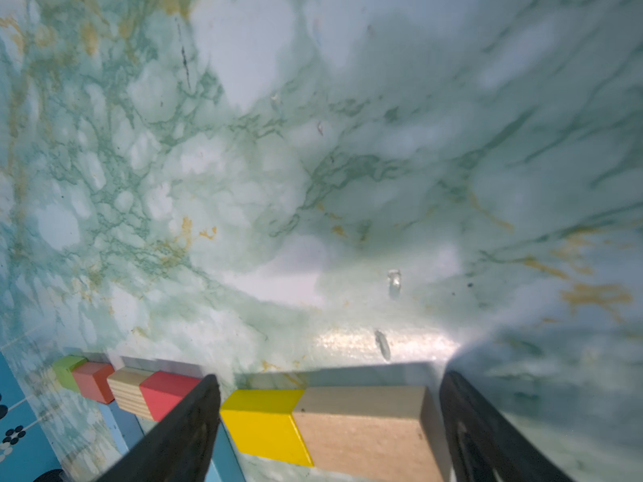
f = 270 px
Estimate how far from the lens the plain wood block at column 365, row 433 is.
Roughly 0.104 m.
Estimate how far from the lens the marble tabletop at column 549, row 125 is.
Roughly 0.064 m.
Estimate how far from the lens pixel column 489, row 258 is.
Roughly 0.079 m.
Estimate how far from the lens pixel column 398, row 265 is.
Roughly 0.093 m.
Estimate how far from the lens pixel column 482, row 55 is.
Roughly 0.067 m.
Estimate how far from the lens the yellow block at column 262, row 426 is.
Roughly 0.134 m.
